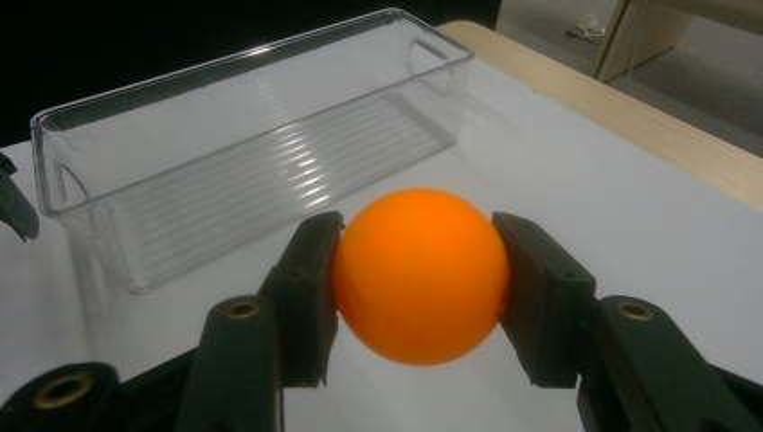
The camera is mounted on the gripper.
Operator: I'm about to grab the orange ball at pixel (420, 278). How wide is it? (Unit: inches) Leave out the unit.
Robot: 1.4
